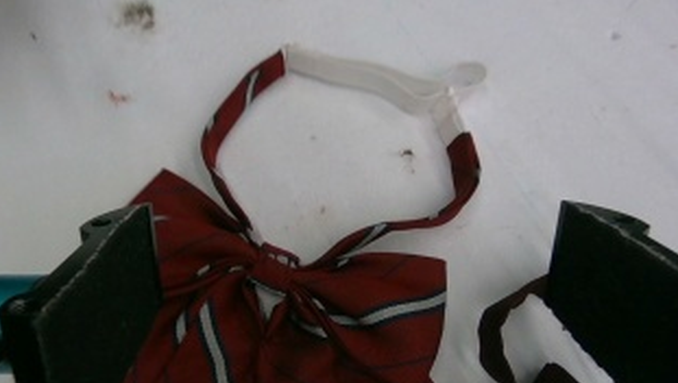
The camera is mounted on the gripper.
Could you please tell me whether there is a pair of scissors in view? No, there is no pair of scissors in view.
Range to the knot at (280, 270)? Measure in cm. 17.4 cm from the camera.
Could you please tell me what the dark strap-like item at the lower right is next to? The right gripper jaw
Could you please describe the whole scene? A dark red bow tie with pale and dark stripes lies on a white, slightly stained surface, its neck strap forming a loop with a white section. The black jaws of a gripper come in from the left and right sides. A dark strap-like item is partly visible at the lower right, and a bit of something teal shows at the left edge.
